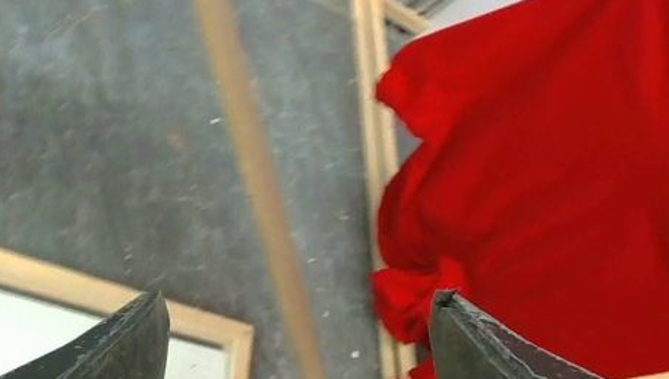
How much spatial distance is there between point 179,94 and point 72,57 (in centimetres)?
10.9

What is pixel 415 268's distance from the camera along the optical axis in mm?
648

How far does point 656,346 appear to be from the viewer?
514mm

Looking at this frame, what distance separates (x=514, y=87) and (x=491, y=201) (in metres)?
0.114

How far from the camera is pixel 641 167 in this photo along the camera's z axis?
48.6 cm

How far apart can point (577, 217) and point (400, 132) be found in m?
0.317

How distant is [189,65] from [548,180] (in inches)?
14.75

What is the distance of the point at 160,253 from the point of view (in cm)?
56.2

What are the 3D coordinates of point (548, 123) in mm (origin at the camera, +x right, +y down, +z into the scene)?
(170, -52, 519)

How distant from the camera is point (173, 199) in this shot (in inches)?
23.31

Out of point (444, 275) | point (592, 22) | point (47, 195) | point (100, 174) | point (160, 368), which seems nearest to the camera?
point (160, 368)

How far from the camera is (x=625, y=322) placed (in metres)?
0.531

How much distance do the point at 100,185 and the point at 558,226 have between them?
1.316 ft

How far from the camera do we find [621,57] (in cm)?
46.9

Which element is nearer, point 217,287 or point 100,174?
point 100,174

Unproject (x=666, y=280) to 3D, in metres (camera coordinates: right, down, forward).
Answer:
(0.259, 0.072, 0.501)

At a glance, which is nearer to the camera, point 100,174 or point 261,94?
point 100,174

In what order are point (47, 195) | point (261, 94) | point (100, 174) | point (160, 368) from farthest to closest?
point (261, 94), point (100, 174), point (47, 195), point (160, 368)

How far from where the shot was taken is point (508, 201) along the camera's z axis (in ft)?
1.897

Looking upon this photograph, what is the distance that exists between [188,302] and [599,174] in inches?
14.30

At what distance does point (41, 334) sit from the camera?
46.7 cm

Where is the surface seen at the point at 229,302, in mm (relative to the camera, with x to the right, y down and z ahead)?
(-101, 107, 592)
